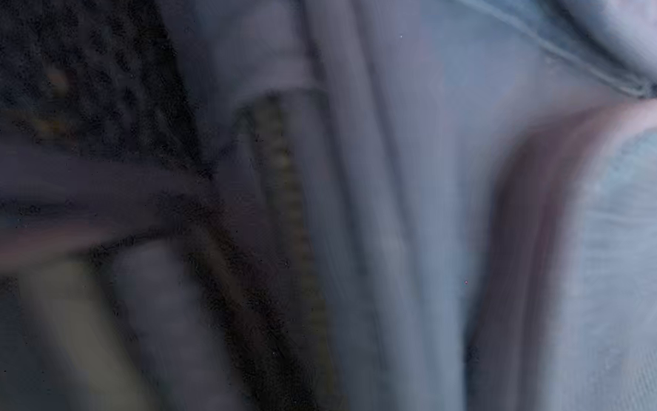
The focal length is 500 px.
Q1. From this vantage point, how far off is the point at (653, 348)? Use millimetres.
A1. 115mm.

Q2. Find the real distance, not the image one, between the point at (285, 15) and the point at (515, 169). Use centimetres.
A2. 4.1cm.

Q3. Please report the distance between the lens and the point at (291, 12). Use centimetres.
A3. 6.4cm.

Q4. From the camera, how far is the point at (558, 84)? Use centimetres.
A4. 9.3cm.

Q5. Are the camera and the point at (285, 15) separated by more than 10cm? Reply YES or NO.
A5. NO.

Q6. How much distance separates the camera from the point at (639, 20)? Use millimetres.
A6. 101mm.

